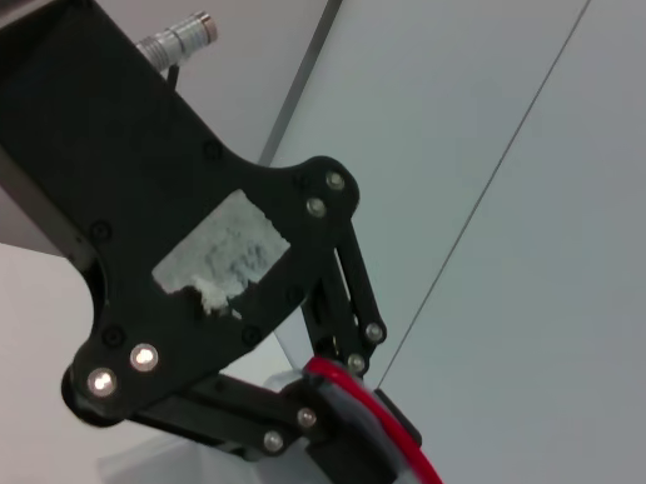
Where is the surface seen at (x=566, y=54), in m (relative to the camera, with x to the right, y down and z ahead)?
(0.177, -0.137, 0.548)

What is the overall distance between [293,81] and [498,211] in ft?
1.506

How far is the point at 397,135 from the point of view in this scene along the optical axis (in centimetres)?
73.1

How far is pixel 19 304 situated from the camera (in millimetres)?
679

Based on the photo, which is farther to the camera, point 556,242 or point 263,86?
point 263,86

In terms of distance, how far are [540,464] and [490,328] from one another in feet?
0.350

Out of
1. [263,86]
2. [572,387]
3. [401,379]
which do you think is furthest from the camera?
[263,86]

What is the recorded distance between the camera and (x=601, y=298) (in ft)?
1.546

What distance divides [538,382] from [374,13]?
49.6 centimetres

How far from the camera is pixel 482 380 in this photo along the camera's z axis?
0.544 meters

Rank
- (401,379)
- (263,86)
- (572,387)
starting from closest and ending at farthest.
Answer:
(572,387), (401,379), (263,86)

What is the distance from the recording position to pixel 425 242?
0.645m

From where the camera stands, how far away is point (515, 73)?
59.1cm

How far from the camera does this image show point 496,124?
597 mm

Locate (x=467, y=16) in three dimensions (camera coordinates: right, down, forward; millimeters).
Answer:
(128, -200, 670)

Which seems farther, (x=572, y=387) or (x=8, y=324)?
(x=8, y=324)

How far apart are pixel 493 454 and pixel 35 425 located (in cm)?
32.0

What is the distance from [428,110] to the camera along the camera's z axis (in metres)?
0.689

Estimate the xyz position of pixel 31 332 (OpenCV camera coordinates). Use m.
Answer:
(-0.244, 0.076, 0.651)

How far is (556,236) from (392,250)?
0.198 metres

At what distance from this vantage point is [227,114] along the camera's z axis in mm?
938

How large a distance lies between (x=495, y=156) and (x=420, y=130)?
0.120 meters
